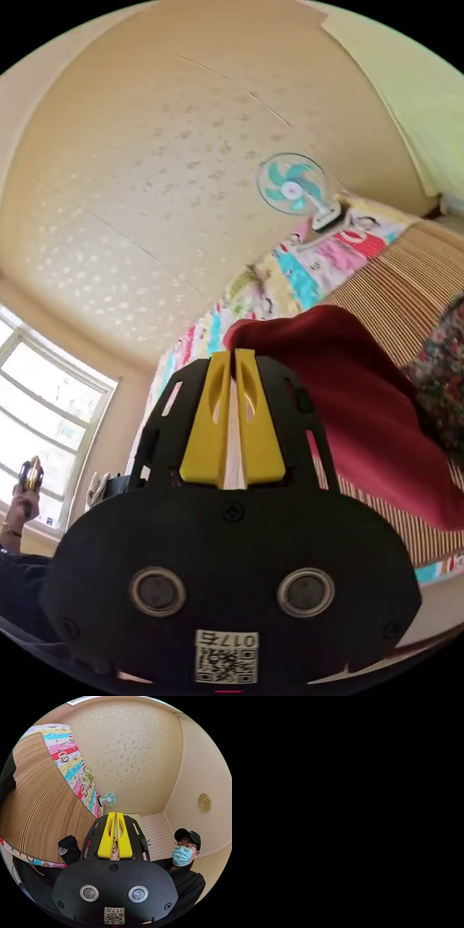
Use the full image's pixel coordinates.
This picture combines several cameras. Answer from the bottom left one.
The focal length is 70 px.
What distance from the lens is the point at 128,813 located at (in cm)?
248.5

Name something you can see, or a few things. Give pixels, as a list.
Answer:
- bamboo mat [43, 804]
- black garment [68, 845]
- colourful quilt [72, 758]
